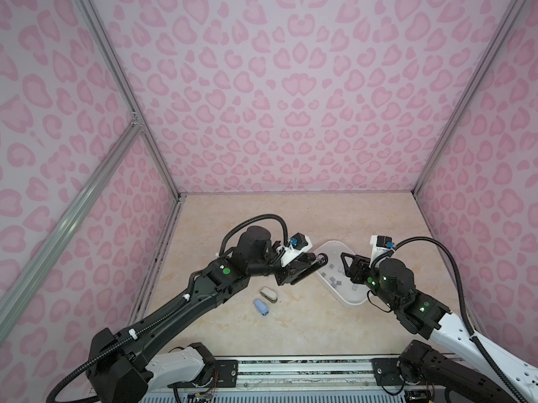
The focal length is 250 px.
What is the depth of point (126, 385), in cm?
38.7
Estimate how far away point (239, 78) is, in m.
0.873
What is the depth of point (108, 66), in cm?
79.9
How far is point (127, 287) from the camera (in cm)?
90.7
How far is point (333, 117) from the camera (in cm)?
98.3
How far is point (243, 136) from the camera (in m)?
1.040
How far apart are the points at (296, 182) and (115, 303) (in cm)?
86.5
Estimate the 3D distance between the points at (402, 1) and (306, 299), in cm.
97.0
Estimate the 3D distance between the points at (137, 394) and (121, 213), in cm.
64.1
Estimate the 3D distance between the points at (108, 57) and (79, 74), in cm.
13.0
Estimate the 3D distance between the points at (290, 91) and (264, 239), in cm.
61.5
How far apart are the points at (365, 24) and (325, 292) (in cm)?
87.4
